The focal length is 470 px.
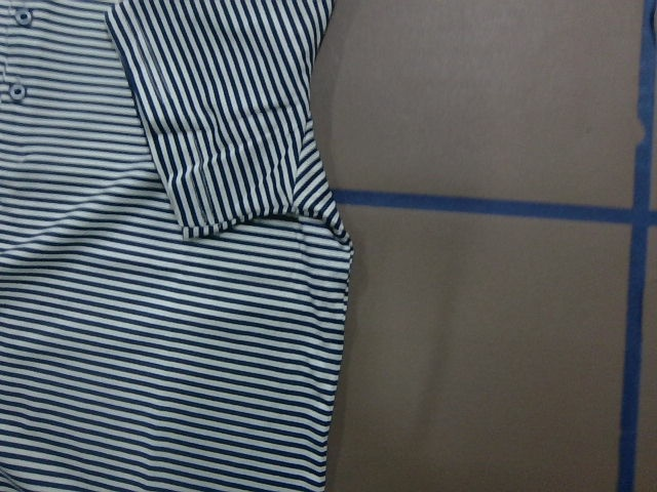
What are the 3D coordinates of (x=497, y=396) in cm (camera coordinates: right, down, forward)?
(10.0, 9.1, 28.4)

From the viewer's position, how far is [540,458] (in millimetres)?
281

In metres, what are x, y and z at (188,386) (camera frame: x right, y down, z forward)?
(-0.087, 0.088, 0.293)

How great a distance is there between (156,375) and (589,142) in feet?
0.988

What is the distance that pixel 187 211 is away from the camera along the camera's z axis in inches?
11.50

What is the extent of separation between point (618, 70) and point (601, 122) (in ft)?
0.112

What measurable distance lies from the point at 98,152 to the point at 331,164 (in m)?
0.149

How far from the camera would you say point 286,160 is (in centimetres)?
28.9

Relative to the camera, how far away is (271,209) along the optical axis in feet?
0.956

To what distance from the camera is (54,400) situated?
298 mm

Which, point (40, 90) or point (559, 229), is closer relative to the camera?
point (559, 229)

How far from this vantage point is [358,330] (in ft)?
0.955

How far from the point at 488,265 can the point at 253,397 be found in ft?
0.539

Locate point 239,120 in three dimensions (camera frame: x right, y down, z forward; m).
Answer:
(-0.056, -0.077, 0.293)

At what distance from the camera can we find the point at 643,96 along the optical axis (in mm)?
286

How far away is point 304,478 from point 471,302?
0.480ft

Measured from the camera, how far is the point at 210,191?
29.2cm

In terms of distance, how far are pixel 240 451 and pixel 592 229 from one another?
0.826 ft

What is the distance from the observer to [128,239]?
11.79 inches
